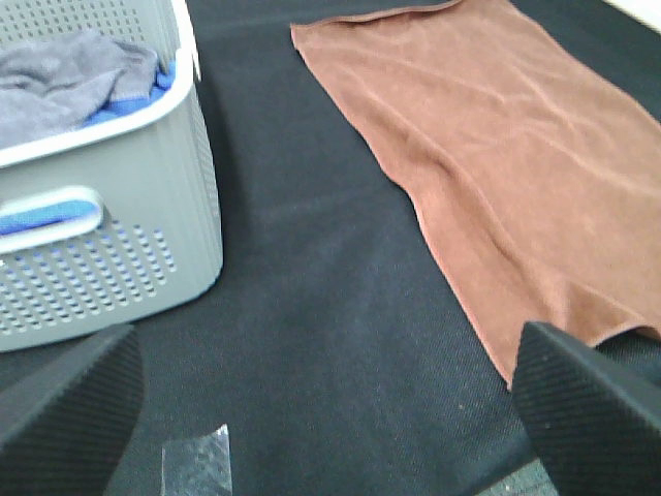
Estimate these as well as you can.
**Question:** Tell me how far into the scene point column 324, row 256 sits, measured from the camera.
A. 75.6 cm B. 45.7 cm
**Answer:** B. 45.7 cm

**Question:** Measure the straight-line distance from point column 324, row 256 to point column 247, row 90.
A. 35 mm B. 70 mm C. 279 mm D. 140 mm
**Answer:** C. 279 mm

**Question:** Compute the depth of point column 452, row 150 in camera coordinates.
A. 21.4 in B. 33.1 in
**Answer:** A. 21.4 in

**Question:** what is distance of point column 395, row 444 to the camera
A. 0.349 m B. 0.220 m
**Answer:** A. 0.349 m

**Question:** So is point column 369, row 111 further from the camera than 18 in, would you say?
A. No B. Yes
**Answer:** B. Yes

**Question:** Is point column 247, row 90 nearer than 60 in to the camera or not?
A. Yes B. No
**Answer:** A. Yes

